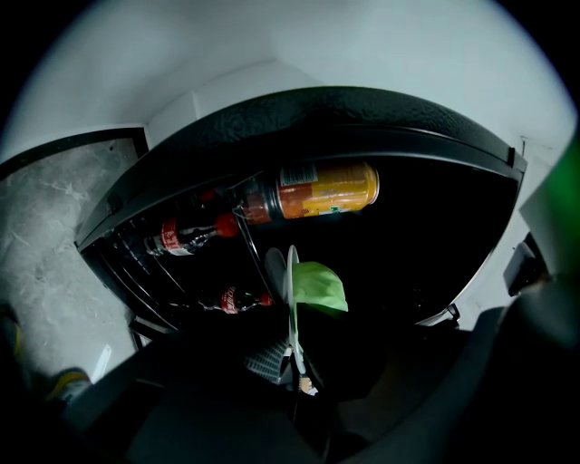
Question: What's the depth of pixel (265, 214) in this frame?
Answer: Depth: 13.0 centimeters.

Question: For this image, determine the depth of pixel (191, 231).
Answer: Around 12.3 centimeters.

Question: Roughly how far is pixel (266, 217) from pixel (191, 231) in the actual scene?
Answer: Looks like 8.0 centimeters.

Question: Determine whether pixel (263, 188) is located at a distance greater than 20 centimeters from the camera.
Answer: no

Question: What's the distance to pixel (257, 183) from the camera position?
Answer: 12.3 centimeters from the camera.

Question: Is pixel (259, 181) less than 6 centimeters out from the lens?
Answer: no

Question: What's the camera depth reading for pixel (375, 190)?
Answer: Maybe 12.7 centimeters.

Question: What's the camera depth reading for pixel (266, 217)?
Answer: Roughly 13.4 centimeters.

